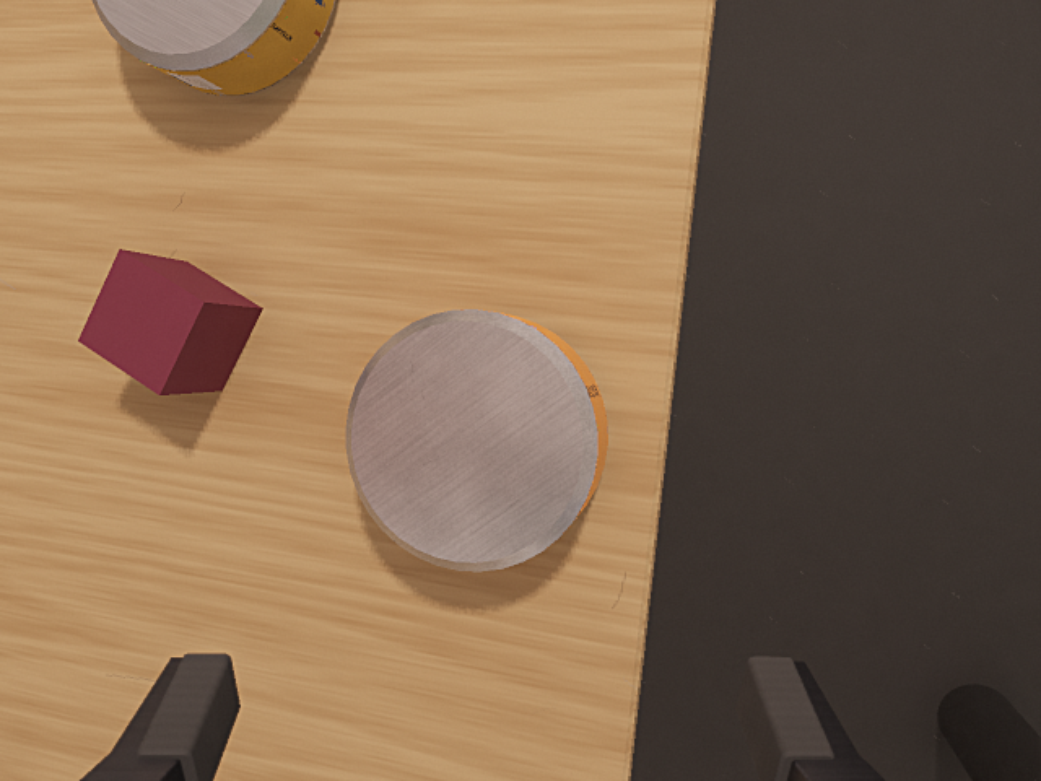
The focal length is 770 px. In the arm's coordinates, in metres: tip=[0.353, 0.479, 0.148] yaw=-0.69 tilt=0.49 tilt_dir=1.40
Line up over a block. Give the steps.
Block: at (169, 324)
Spot straight below the gripper: (593, 525)
Offset right in the picture ≈ -0.143 m
Offset up in the picture ≈ 0.068 m
Picture right, in the arm's axes = (cos(yaw), sin(yaw)) = (cos(-0.69), sin(-0.69)) = (0.771, -0.637)
Picture up, in the arm's axes = (-sin(yaw), cos(yaw)) = (0.637, 0.771)
Move = offset right × picture right + offset up × picture up = -0.143 × (0.771, -0.637) + 0.068 × (0.637, 0.771) = (-0.067, 0.144) m
New position = tip + move = (0.353, 0.479) + (-0.067, 0.144) = (0.286, 0.623) m
Distance to move = √((-0.067)² + 0.144²) = 0.159 m
Lined up before moving (within 0.02 m)? 0.159 ≥ 0.02, so no
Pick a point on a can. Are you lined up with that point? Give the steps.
Can: at (475, 438)
Spot straight below the gripper: (593, 525)
Offset right in the picture ≈ -0.034 m
Offset up in the picture ≈ 0.033 m
Picture right, in the arm's axes = (cos(yaw), sin(yaw)) = (cos(-0.69), sin(-0.69)) = (0.771, -0.637)
Picture up, in the arm's axes = (-sin(yaw), cos(yaw)) = (0.637, 0.771)
Move = offset right × picture right + offset up × picture up = -0.034 × (0.771, -0.637) + 0.033 × (0.637, 0.771) = (-0.005, 0.047) m
New position = tip + move = (0.353, 0.479) + (-0.005, 0.047) = (0.348, 0.526) m
Distance to move = √((-0.005)² + 0.047²) = 0.047 m
Lined up (within 0.02 m)? 0.047 ≥ 0.02, so no
